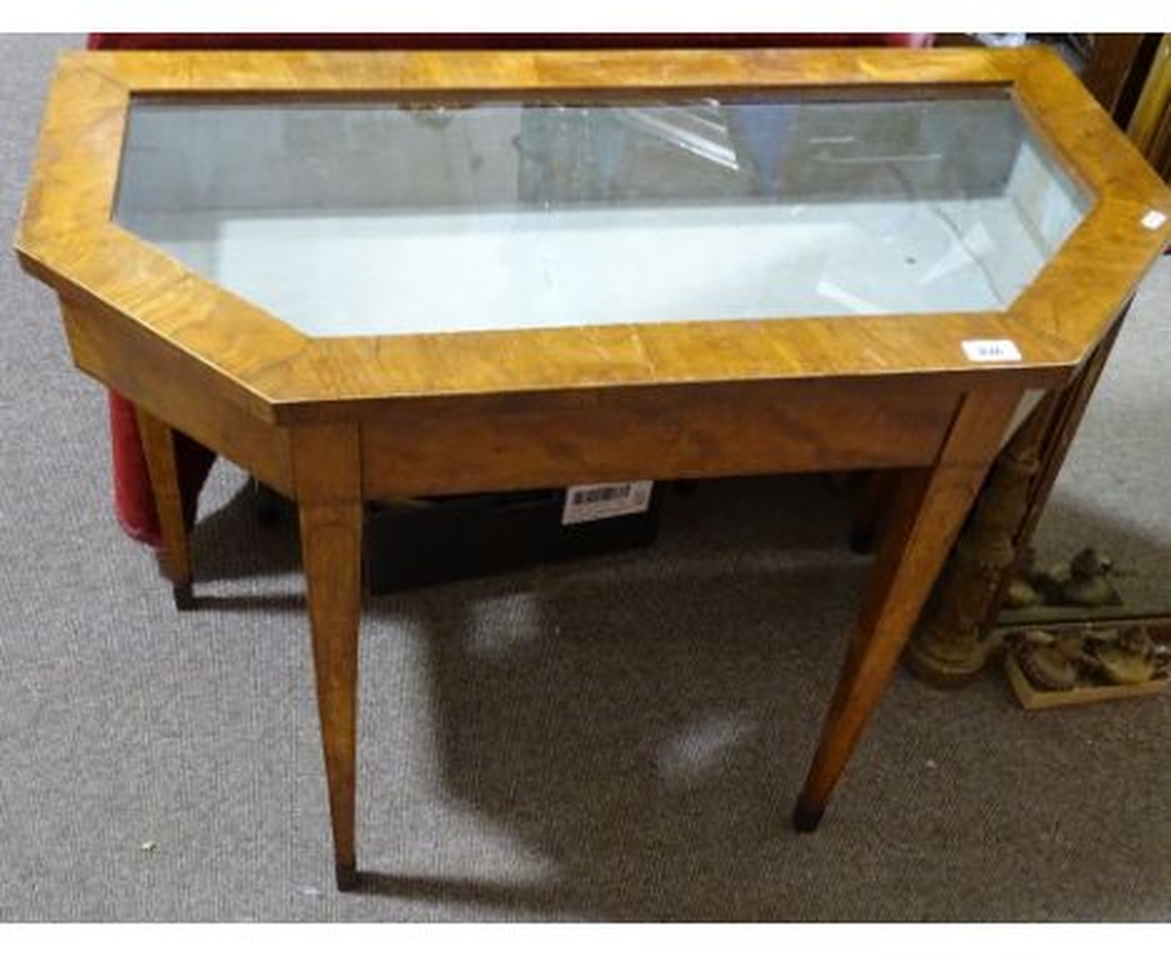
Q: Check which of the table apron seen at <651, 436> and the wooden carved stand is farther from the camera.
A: the wooden carved stand
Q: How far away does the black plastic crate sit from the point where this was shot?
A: 2.16 m
